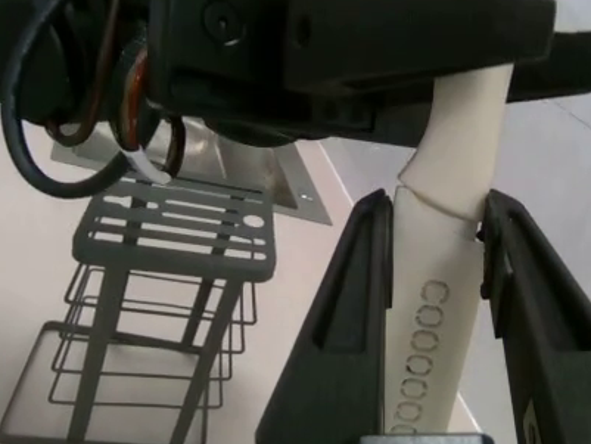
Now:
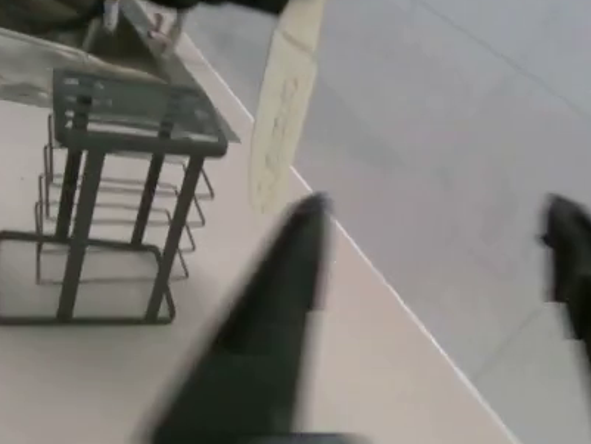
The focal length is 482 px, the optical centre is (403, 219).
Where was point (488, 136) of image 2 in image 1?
out of view
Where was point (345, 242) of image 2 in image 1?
hidden
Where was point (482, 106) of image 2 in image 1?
out of view
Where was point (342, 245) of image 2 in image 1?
hidden
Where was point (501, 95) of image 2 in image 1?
out of view
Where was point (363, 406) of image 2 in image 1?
out of view
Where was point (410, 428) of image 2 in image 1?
out of view
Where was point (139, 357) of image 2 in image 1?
out of view
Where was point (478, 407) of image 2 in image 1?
out of view
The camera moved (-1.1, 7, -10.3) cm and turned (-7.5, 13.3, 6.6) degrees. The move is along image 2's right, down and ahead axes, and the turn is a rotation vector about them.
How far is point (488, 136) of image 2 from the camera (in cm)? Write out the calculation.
In image 1: out of view, so can't triangulate
Depth ≈ 69.4 cm
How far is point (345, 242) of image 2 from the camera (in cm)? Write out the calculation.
In image 1: hidden, so can't triangulate
Depth ≈ 71.5 cm
